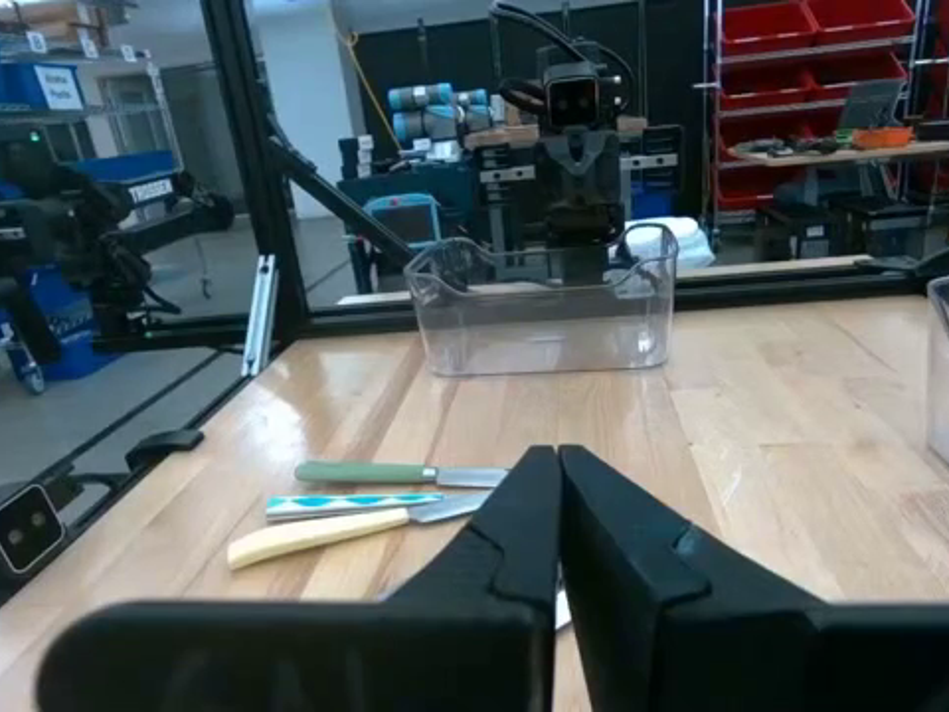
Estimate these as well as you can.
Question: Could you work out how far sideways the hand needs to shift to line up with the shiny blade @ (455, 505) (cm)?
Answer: Maybe 3 cm to the left.

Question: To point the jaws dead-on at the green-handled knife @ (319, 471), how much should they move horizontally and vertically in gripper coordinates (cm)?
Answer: It's 13 cm to the left and 18 cm down.

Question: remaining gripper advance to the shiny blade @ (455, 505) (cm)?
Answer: 26 cm forward.

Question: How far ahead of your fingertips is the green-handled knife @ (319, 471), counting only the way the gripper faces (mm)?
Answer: Roughly 303 mm ahead of the tips.

